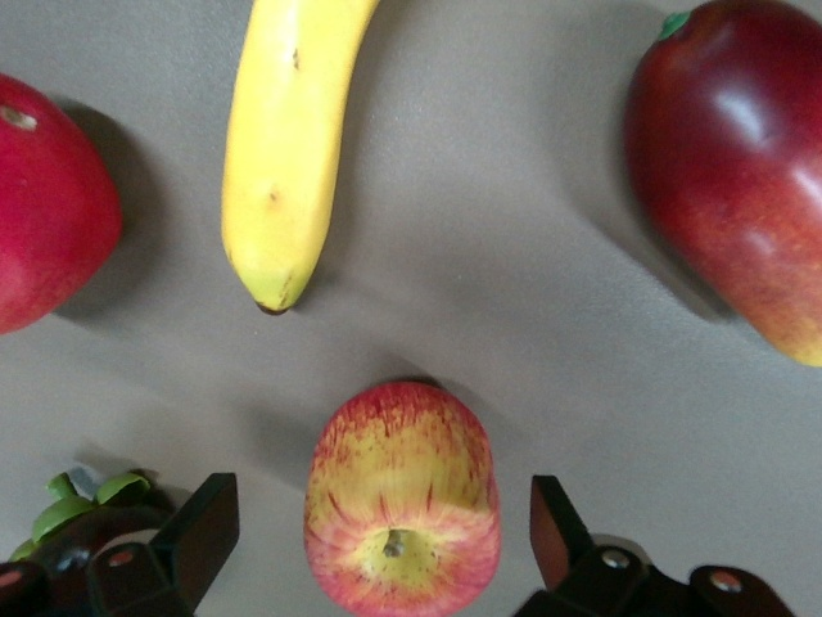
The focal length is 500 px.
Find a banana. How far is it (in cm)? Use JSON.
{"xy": [285, 143], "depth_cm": 14.5}
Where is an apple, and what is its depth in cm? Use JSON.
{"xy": [401, 494], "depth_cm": 14.6}
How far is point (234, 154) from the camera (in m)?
0.148
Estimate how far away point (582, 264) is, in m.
0.189
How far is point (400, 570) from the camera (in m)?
0.153
